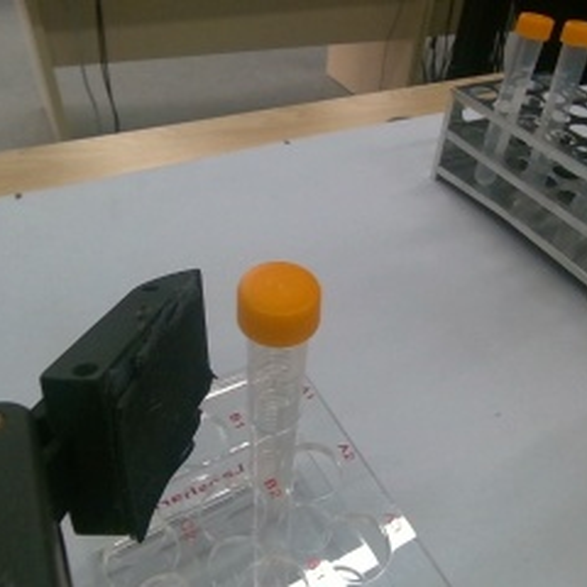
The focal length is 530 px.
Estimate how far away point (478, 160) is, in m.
0.39
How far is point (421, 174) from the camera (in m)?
0.42
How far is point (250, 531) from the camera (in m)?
0.14
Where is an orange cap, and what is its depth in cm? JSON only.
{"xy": [280, 292], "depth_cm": 12.9}
